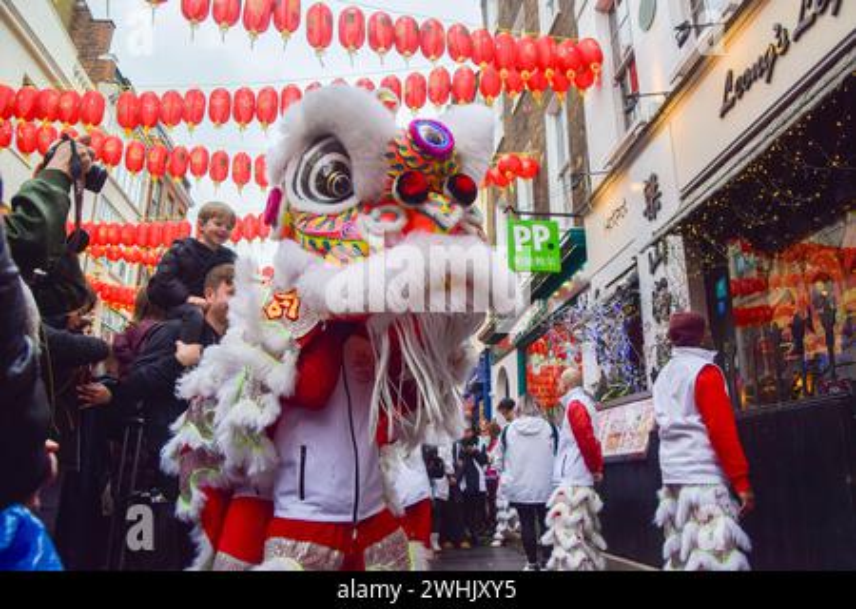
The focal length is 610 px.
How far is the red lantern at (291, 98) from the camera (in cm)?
735.5
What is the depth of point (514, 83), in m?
7.564
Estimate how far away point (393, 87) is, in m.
7.309
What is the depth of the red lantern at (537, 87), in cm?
754.9
